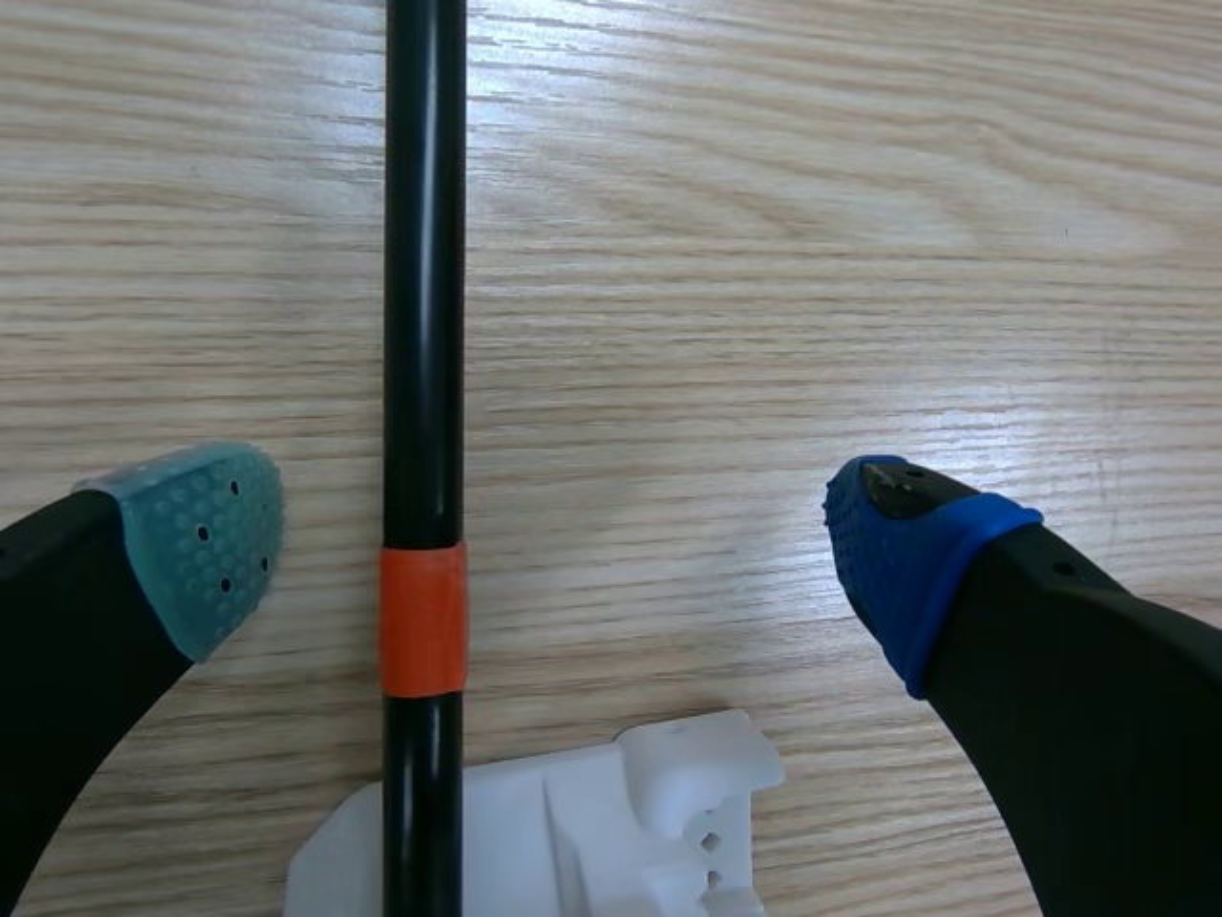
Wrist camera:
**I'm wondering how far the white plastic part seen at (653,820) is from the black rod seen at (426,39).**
132 mm.

